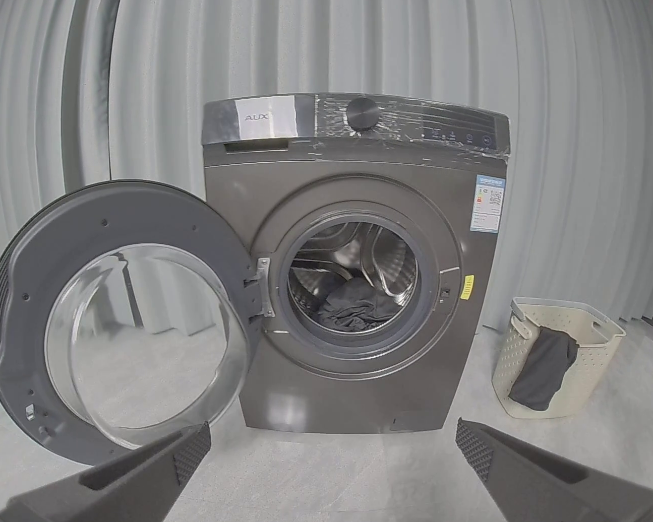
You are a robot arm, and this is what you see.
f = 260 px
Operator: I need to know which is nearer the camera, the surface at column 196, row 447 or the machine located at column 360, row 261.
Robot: the surface at column 196, row 447
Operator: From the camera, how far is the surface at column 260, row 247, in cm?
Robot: ~51.5 cm
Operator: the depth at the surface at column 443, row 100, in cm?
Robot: ~91.8 cm
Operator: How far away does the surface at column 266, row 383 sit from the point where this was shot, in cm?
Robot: ~60.0 cm
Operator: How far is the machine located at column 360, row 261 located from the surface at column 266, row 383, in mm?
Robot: ~445 mm
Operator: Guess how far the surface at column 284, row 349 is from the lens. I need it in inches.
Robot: ~22.7 in
